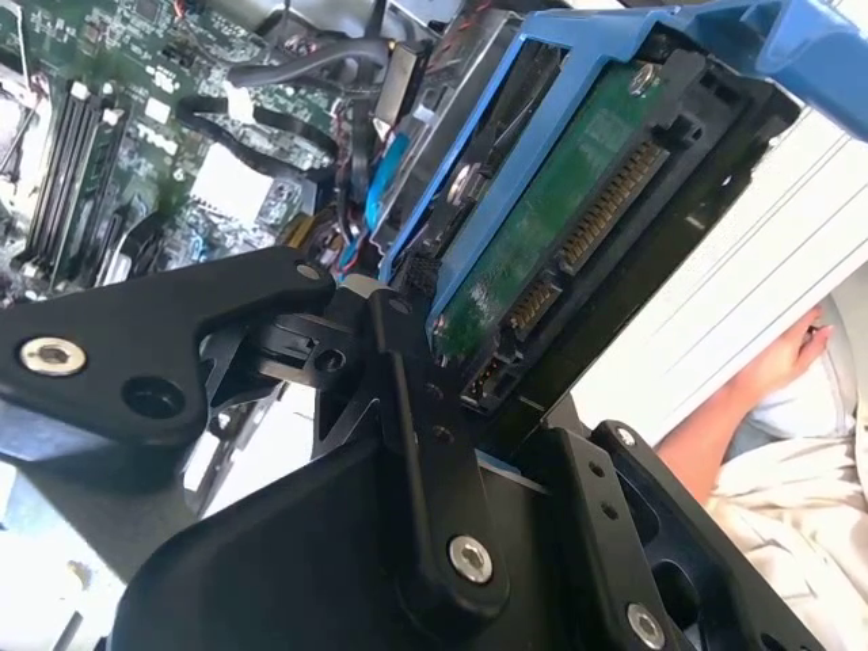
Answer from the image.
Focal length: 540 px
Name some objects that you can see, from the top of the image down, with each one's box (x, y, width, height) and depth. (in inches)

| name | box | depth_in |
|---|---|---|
| green motherboard | [0, 0, 340, 267] | 12.8 |
| black cable | [350, 0, 38, 203] | 9.9 |
| black cable | [176, 96, 163, 87] | 9.1 |
| blue cable | [365, 133, 45, 99] | 11.0 |
| black cable | [336, 171, 18, 74] | 11.6 |

